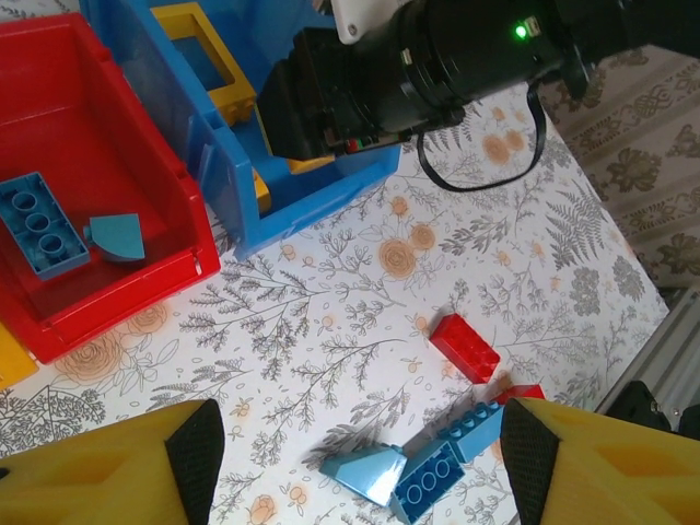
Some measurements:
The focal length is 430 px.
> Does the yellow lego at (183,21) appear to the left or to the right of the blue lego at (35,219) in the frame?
Right
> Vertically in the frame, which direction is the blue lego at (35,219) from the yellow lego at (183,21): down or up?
Down
